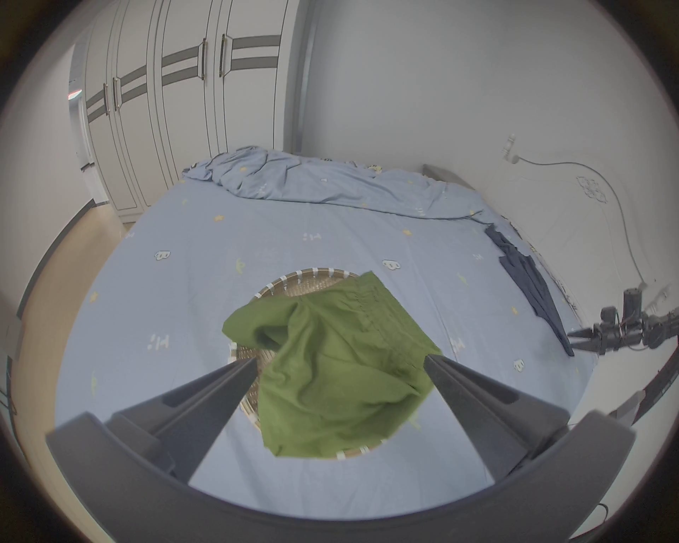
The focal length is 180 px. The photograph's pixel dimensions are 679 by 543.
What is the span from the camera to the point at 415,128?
4.083 feet

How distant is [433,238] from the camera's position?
60.6cm

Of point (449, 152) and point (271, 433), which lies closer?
point (271, 433)

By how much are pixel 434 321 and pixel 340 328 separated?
0.250 m

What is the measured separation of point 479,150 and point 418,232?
4.652 feet

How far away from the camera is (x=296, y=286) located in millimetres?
310

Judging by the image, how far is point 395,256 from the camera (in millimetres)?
499

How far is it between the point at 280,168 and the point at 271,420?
0.795 metres

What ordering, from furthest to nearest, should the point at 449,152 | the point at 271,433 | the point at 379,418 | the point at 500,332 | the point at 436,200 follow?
the point at 449,152
the point at 436,200
the point at 500,332
the point at 379,418
the point at 271,433

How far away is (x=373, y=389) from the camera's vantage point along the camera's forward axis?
0.569 feet

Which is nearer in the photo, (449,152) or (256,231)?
(256,231)

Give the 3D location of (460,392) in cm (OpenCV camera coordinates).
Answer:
(5.0, 5.0, 5.8)

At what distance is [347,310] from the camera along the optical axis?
0.894 ft

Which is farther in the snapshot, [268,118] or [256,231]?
[268,118]

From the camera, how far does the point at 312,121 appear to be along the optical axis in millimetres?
1180

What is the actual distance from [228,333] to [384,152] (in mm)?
1750

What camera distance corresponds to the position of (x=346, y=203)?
25.17 inches

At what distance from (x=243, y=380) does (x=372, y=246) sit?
18.65 inches

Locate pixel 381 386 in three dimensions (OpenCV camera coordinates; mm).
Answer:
(46, 126, 178)

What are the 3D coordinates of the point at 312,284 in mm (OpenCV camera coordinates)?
(-47, 22, 316)

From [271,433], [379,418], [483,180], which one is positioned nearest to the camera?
[271,433]

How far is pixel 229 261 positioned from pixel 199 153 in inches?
39.66

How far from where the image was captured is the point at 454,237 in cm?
65.6
